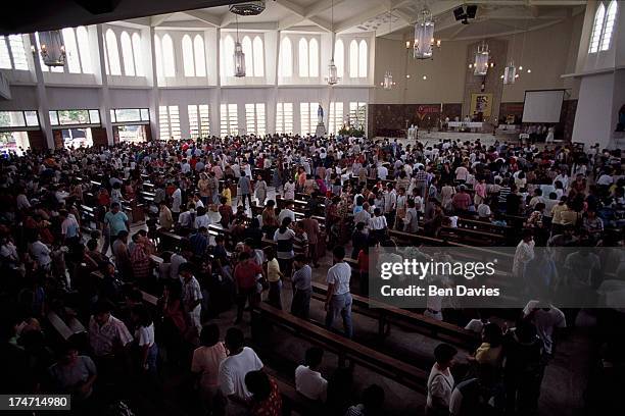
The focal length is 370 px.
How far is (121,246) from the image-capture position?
6.25m

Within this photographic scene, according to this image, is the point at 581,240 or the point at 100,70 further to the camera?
the point at 100,70

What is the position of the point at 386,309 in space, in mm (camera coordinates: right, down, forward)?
(1048, 1439, 5223)

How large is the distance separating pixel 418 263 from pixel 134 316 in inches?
164

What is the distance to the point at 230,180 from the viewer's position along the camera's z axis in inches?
430

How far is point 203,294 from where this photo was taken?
5.65m

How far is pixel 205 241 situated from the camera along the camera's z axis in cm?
650

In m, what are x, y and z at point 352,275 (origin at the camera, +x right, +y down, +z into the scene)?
(0.79, 1.33, 7.23)

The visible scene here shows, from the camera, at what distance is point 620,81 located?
1588 centimetres

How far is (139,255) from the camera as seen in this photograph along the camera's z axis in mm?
6059

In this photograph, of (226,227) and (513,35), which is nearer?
(226,227)

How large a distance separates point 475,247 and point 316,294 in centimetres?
344

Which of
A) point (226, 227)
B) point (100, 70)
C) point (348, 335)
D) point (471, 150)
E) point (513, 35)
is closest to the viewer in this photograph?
point (348, 335)

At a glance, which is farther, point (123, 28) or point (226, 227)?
point (123, 28)

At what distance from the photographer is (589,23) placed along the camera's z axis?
1838 cm

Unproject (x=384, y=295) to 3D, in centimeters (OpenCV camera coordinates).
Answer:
(118, 143, 604)

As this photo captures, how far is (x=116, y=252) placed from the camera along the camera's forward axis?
629 cm

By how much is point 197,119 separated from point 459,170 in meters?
20.4

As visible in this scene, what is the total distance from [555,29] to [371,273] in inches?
1052

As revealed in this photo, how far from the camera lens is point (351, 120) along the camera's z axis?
101 feet

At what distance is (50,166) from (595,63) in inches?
947

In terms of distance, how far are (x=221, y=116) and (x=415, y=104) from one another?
15859 mm

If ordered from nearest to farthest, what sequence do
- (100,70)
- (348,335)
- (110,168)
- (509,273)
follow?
(348,335) < (509,273) < (110,168) < (100,70)
